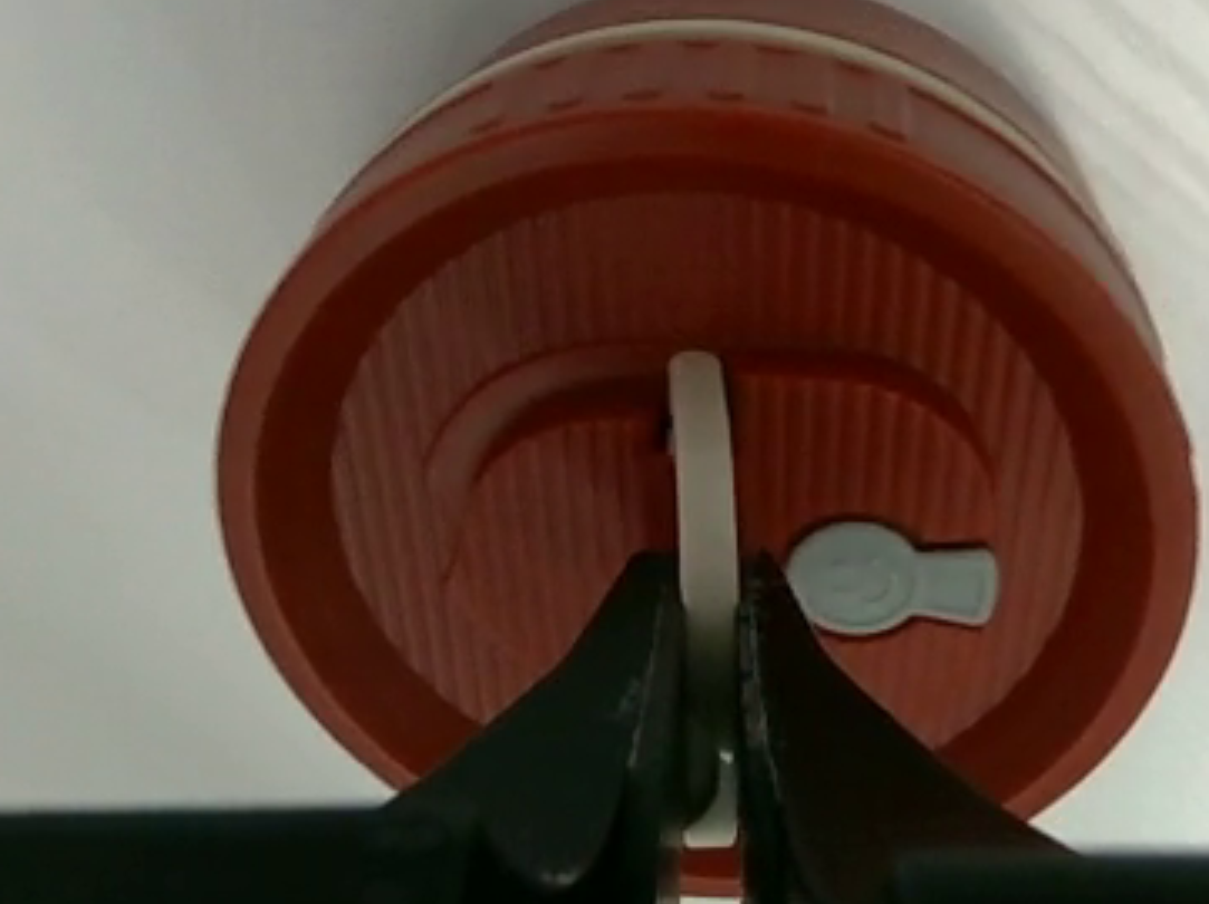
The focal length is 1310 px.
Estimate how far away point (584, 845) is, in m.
0.071
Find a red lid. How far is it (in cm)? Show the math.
Location: (758, 172)
Edges: (239, 363), (1176, 412)
Span in pixels = √((1176 − 239)² + (412 − 363)²) = 938 px
Real span ≈ 10.0 cm
Depth = focal length × real span / span in pixels = 1310 × 10.0 / 938 = 14.0 cm
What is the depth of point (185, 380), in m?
0.225
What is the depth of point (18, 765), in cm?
28.1
